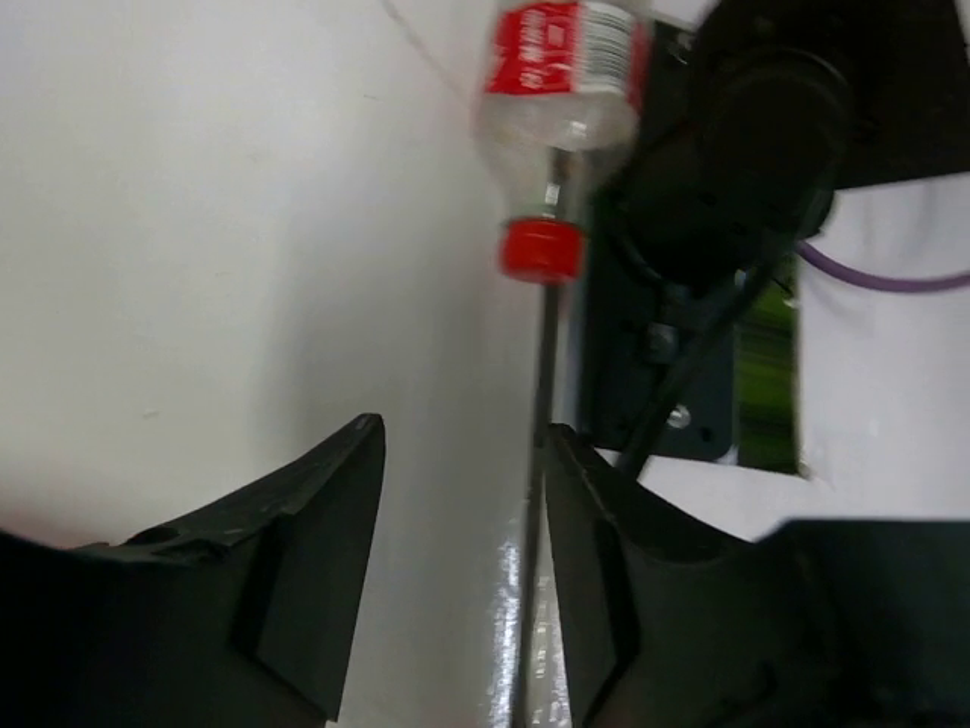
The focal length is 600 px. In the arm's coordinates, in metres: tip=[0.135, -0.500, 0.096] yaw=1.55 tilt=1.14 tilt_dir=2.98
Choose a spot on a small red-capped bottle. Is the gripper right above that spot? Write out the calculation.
Small red-capped bottle: at (556, 122)
Where the gripper would land: (408, 460)
Error right in the image ≈ 0.041 m
Error up in the image ≈ 0.119 m
Image right, in the arm's axes = (cos(yaw), sin(yaw)) = (cos(1.55), sin(1.55)) = (0.021, 1.000)
Image up, in the arm's axes = (-sin(yaw), cos(yaw)) = (-1.000, 0.021)
Move = error right · image right + error up · image up = 0.041 · (0.021, 1.000) + 0.119 · (-1.000, 0.021) = (-0.118, 0.043) m
New position = tip + move = (0.135, -0.500) + (-0.118, 0.043) = (0.017, -0.457) m
Distance to move = √((-0.118)² + 0.043²) = 0.126 m
Lined up (within 0.02 m)? 0.126 ≥ 0.02, so no
